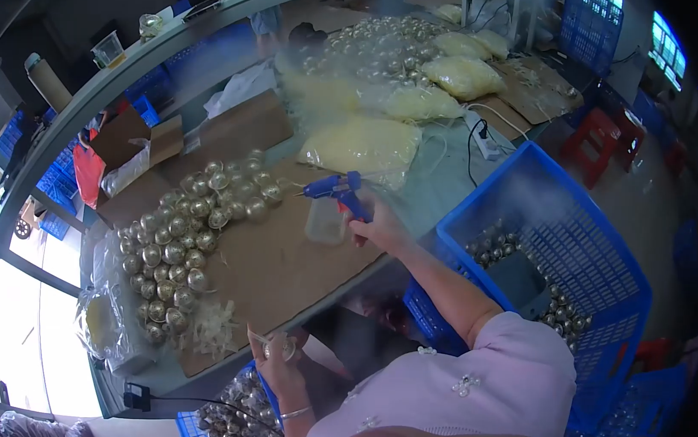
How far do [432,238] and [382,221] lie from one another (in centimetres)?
19.3

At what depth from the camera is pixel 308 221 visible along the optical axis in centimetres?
57.9

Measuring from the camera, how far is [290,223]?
0.59 m

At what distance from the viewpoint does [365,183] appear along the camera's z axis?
2.122 feet

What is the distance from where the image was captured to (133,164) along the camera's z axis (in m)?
0.55

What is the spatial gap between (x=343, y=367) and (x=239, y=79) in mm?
1080

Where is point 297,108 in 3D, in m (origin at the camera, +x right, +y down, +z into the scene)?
(-0.155, -0.349, 0.771)

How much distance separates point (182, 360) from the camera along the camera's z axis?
0.45 metres

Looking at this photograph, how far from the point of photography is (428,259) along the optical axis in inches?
16.20

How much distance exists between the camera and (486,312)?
41.1 centimetres

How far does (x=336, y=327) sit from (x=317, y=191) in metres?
0.39

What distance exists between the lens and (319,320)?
25.34 inches

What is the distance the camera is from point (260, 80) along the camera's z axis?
0.87 m

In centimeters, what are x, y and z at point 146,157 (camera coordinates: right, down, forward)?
(-55.4, -17.9, 55.7)

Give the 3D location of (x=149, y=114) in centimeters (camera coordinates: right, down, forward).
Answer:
(-175.3, -97.0, 172.7)

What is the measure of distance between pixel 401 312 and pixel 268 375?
84.1 centimetres

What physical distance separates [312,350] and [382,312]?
18.16 inches
